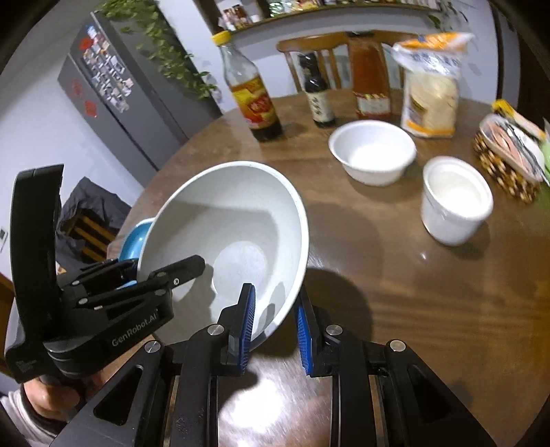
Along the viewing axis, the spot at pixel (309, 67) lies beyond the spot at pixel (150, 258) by 0.113 m.
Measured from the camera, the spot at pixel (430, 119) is 0.238 m away.
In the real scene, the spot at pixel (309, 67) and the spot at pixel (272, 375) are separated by 0.439 m, point to point.
